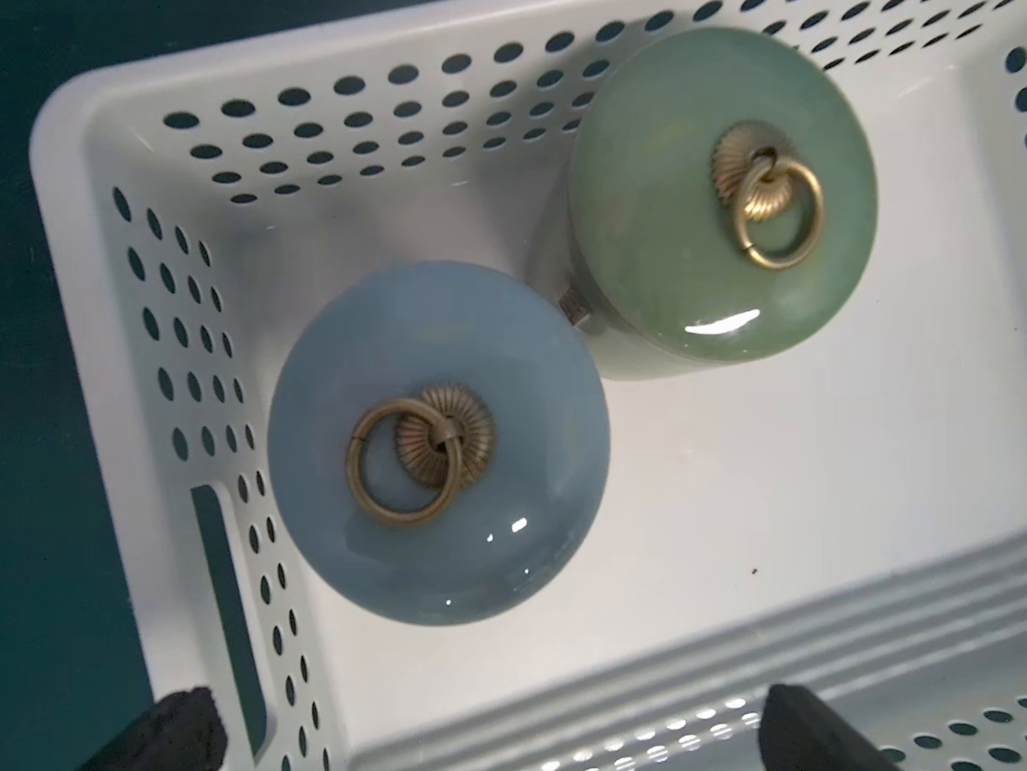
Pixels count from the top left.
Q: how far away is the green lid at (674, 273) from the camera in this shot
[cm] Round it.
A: 13 centimeters
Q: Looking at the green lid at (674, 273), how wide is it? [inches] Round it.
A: 3 inches
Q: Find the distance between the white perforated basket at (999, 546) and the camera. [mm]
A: 232 millimeters
